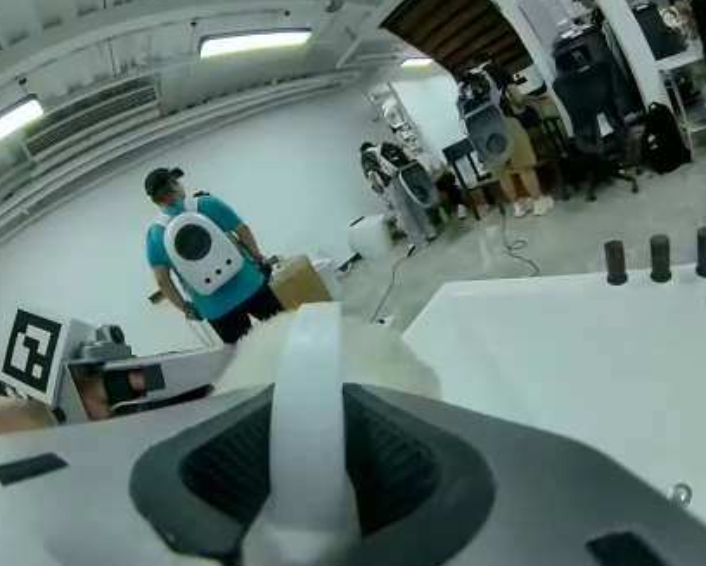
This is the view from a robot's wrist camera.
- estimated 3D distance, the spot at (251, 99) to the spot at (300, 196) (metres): 1.25
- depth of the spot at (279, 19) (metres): 1.70
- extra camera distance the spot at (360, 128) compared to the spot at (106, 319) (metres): 1.61
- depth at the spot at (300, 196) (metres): 2.96
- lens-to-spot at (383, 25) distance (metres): 2.35
